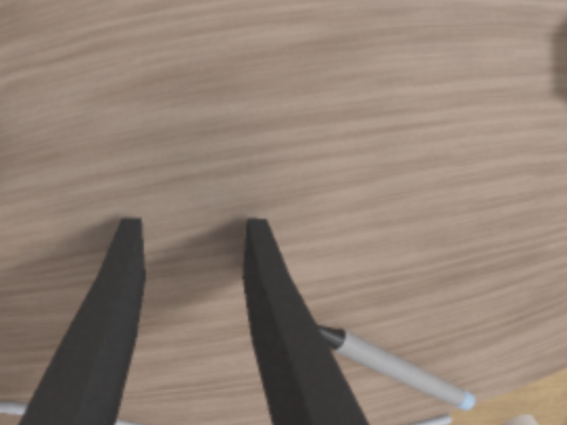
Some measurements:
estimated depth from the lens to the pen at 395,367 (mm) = 172
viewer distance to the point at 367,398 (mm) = 193
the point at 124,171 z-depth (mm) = 124
